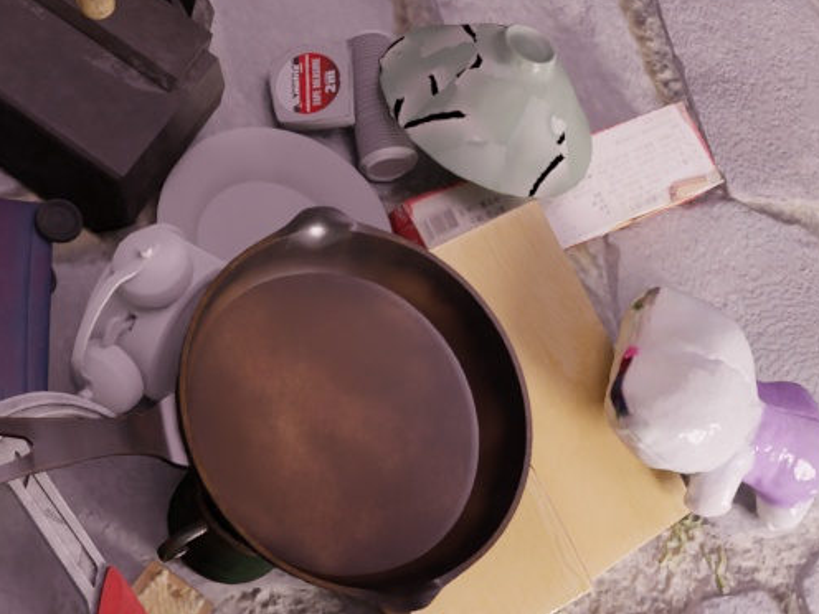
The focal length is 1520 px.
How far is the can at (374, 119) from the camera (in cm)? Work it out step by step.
Edges: (361, 33), (395, 181)
True span ≈ 11.1 cm
Span in pixels = √((395 − 361)² + (181 − 33)²) = 152 px
Depth = focal length × true span / span in pixels = 1520 × 11.1 / 152 = 111.0 cm
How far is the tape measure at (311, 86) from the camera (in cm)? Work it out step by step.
Edges: (311, 45), (311, 131)
True span ≈ 6.2 cm
Span in pixels = 131 − 45 = 86 px
Depth = focal length × true span / span in pixels = 1520 × 6.2 / 86 = 109.6 cm
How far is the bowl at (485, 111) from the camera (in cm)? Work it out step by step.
Edges: (390, 111), (584, 111)
True span ≈ 13.8 cm
Span in pixels = 584 − 390 = 194 px
Depth = focal length × true span / span in pixels = 1520 × 13.8 / 194 = 108.1 cm
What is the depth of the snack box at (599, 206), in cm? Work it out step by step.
Edges: (402, 236), (697, 130)
True span ≈ 23.4 cm
Span in pixels = √((697 − 402)² + (236 − 130)²) = 313 px
Depth = focal length × true span / span in pixels = 1520 × 23.4 / 313 = 113.6 cm
